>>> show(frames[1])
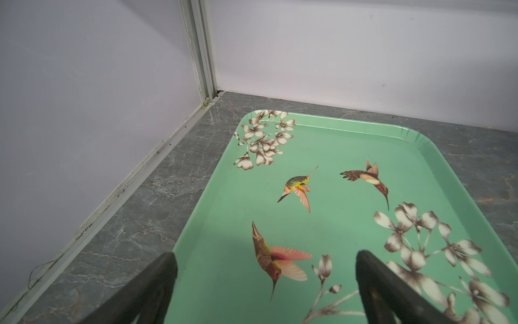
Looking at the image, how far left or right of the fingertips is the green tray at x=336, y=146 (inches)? 4.9 inches to the right
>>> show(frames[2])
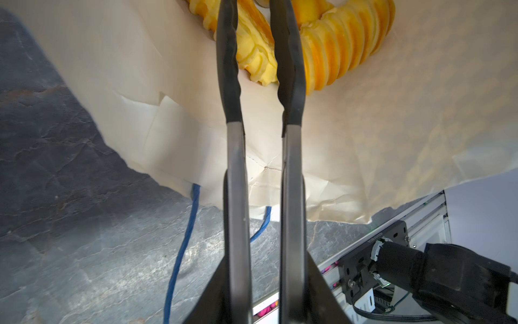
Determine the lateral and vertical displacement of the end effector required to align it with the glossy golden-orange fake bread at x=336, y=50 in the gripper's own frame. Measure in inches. 3.1 inches to the right and 3.8 inches up
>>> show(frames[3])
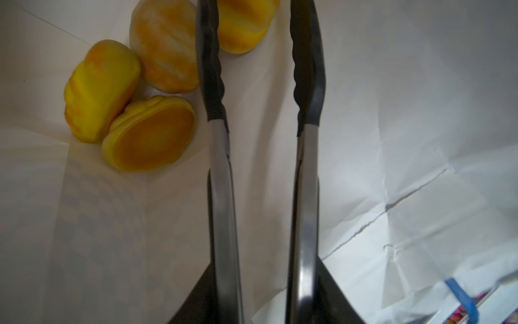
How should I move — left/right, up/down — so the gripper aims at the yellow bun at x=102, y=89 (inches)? 6.2 inches to the left and 2.5 inches up
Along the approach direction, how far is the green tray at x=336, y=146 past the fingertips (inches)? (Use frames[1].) 8.3 inches
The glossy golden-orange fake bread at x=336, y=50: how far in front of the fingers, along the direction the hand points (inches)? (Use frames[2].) 5.9 inches
